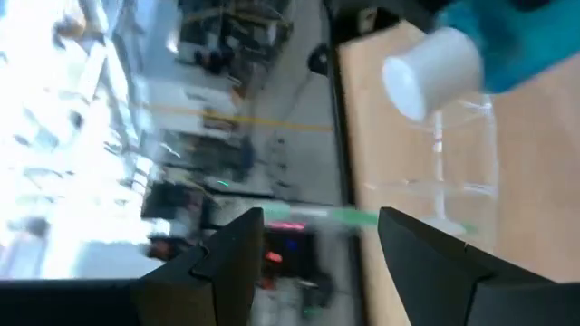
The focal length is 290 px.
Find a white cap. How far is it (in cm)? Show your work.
Position in the image: (430, 75)
Edges: (417, 44), (449, 101)
Size in pixels = sqrt((449 - 417)^2 + (101 - 44)^2) = 65 px
Actual size ≈ 2.0 cm
Distance from the camera = focal length * actual size / size in pixels = 290 * 2.0 / 65 = 8.9 cm
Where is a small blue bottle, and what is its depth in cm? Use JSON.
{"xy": [496, 42], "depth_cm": 8.8}
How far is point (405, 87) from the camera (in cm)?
9.3
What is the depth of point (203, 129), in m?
3.961
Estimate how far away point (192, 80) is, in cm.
415.3
